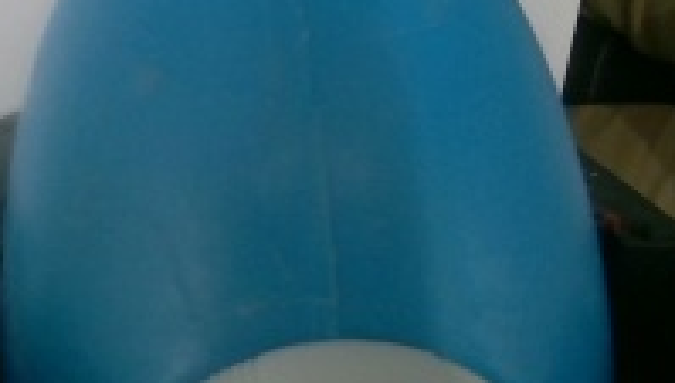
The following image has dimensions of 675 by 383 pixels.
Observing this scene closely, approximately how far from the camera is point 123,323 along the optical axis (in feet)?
0.215

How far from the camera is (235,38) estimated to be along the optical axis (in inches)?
2.93

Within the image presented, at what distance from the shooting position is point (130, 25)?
0.249 feet

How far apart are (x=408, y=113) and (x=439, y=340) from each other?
22 millimetres

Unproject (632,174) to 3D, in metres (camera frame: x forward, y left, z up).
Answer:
(0.385, -0.137, 0.010)

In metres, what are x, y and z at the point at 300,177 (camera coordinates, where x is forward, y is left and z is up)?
(0.070, 0.004, 0.001)

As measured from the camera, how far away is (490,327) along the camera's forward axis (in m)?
0.071

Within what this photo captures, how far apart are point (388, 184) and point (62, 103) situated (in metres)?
0.035

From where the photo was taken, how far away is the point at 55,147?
7.3 centimetres

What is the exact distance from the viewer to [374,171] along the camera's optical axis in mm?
72

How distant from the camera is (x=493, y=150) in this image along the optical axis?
7.9cm

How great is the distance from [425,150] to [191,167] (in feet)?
0.075

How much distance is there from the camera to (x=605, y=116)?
1.330ft

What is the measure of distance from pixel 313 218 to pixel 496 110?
25 millimetres

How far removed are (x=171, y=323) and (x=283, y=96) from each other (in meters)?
0.024

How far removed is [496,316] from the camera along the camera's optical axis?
7.1cm

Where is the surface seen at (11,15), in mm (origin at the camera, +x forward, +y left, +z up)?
(194, 92, 50)

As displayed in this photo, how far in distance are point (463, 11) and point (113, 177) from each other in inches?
1.72
